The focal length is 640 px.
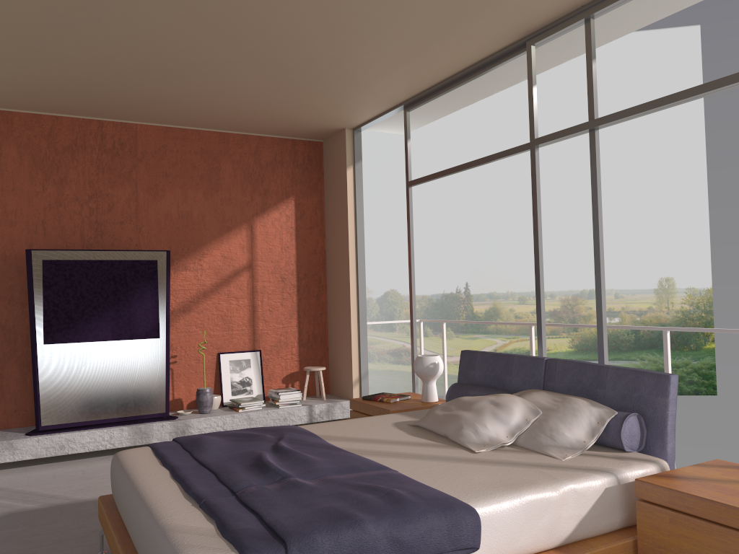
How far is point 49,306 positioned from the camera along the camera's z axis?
554 centimetres

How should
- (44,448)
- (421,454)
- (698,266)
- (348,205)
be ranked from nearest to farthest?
(421,454), (44,448), (348,205), (698,266)

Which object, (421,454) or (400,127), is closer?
(421,454)

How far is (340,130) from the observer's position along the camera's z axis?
272 inches

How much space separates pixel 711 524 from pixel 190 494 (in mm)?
1998

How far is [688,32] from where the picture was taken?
22.1 m

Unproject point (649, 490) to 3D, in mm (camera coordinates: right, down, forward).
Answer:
(1141, 870, 2611)

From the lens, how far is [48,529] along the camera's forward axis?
3.88 meters

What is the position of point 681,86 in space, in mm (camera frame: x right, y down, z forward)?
(10760, -6555, 22062)

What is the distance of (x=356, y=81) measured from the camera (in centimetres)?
536

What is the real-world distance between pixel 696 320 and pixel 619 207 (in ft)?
15.2

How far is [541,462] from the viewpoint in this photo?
295 cm

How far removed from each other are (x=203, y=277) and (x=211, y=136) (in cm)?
148

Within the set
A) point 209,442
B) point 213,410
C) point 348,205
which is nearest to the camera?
point 209,442

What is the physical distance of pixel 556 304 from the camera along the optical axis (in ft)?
74.4

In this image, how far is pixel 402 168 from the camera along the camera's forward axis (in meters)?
23.8

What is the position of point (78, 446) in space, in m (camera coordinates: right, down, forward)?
(-2.48, 1.44, 5.46)

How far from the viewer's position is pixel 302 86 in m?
5.45

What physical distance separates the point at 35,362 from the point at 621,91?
71.6ft

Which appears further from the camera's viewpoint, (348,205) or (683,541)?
(348,205)

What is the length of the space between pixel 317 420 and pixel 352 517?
441cm

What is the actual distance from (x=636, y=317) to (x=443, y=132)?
948 centimetres

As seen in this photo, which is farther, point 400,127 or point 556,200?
point 556,200
